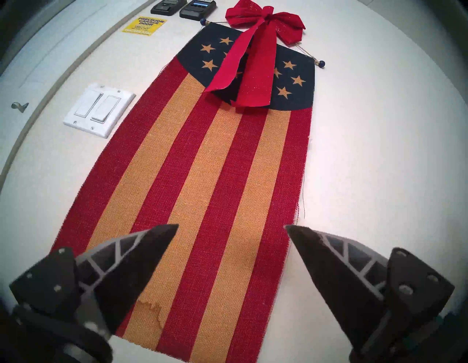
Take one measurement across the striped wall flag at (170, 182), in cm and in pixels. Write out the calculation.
Physical span ≈ 33.3 cm
Edge pixels: (97, 160), (293, 220)
Span in the image = √((293 - 97)² + (220 - 160)²) = 205 px
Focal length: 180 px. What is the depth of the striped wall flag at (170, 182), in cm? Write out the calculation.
Depth = focal length × physical span / span in the image = 180 × 33.3 / 205 = 29.2 cm
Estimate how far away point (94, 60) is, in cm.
34.9
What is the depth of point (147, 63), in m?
0.366
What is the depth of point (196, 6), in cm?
46.2
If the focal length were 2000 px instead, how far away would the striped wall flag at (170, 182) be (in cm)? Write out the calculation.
Depth = focal length × physical span / span in the image = 2000 × 33.3 / 205 = 324.9 cm
